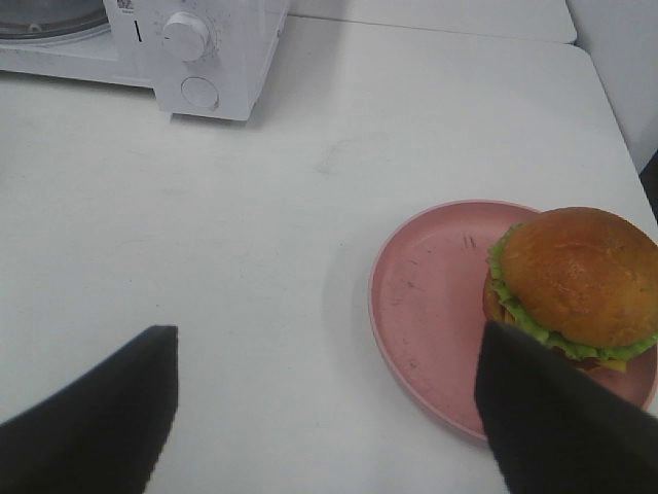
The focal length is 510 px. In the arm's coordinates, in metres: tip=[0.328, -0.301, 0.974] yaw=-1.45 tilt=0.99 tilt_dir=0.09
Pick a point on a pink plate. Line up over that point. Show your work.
Pink plate: at (427, 298)
Going straight down, the gripper lands: below the picture
Offset right in the picture ≈ 0.096 m
Offset up in the picture ≈ 0.147 m
Picture right, in the arm's axes = (cos(yaw), sin(yaw)) = (cos(-1.45), sin(-1.45)) = (0.121, -0.993)
Picture up, in the arm's axes = (-sin(yaw), cos(yaw)) = (0.993, 0.121)
Move = offset right · picture right + offset up · picture up = 0.096 · (0.121, -0.993) + 0.147 · (0.993, 0.121) = (0.158, -0.078) m
Goal = tip + move = (0.328, -0.301) + (0.158, -0.078) = (0.486, -0.379) m
Length of the move = √(0.158² + (-0.078)²) = 0.176 m
Lined up to begin with (within 0.02 m)? 0.176 ≥ 0.02, so no
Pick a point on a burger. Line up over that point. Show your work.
Burger: at (578, 281)
Going straight down, the gripper lands: below the picture
Offset right in the picture ≈ 0.165 m
Offset up in the picture ≈ 0.112 m
Picture right, in the arm's axes = (cos(yaw), sin(yaw)) = (cos(-1.45), sin(-1.45)) = (0.121, -0.993)
Picture up, in the arm's axes = (-sin(yaw), cos(yaw)) = (0.993, 0.121)
Move = offset right · picture right + offset up · picture up = 0.165 · (0.121, -0.993) + 0.112 · (0.993, 0.121) = (0.131, -0.150) m
Goal = tip + move = (0.328, -0.301) + (0.131, -0.150) = (0.459, -0.451) m
Length of the move = √(0.131² + (-0.150)²) = 0.199 m
Lined up to begin with (within 0.02 m)? 0.199 ≥ 0.02, so no
